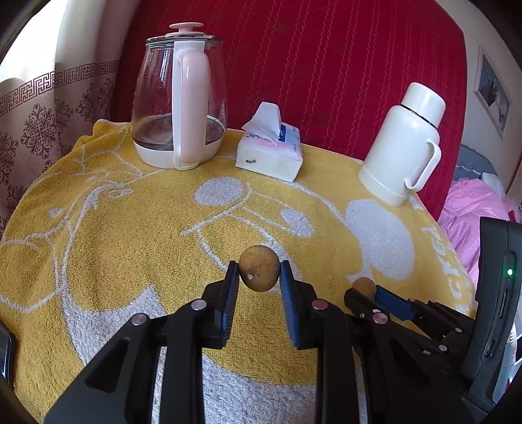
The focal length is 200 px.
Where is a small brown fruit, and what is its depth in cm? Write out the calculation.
Position in the image: (258, 264)
Opposite edges: (255, 245), (263, 291)
Size in the image = sqrt((263 - 255)^2 + (291 - 245)^2) = 47 px
True size ≈ 2.8 cm
Depth = focal length * true size / size in the image = 200 * 2.8 / 47 = 11.9 cm
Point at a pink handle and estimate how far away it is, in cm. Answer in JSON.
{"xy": [194, 62], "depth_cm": 13.6}
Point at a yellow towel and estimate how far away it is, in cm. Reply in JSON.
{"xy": [109, 237], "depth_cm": 15.1}
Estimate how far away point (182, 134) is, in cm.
18.2
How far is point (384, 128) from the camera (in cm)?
29.6
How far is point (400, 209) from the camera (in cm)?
32.4
